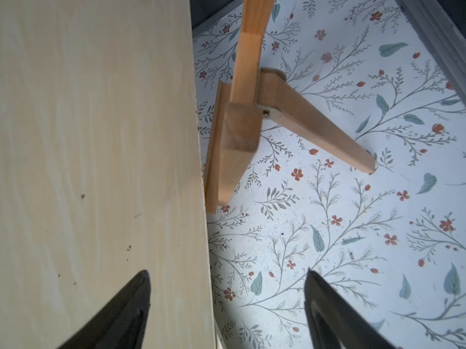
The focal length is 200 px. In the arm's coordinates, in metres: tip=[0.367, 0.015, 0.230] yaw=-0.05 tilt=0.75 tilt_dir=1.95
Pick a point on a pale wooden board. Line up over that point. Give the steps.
Pale wooden board: pixel (78, 120)
Where the gripper would land: (283, 236)
Gap right in the picture ≈ -0.108 m
Gap up in the picture ≈ 0.089 m
Picture right, in the arm's axes = (cos(yaw), sin(yaw)) = (cos(-0.05), sin(-0.05)) = (0.999, -0.050)
Picture up, in the arm's axes = (-sin(yaw), cos(yaw)) = (0.050, 0.999)
Move = gap right × picture right + gap up × picture up = -0.108 × (0.999, -0.050) + 0.089 × (0.050, 0.999) = (-0.103, 0.094) m
Target = tip + move = (0.367, 0.015) + (-0.103, 0.094) = (0.264, 0.109) m
Distance to move = √((-0.103)² + 0.094²) = 0.139 m
Lined up before moving (within 0.02 m)? 0.139 ≥ 0.02, so no
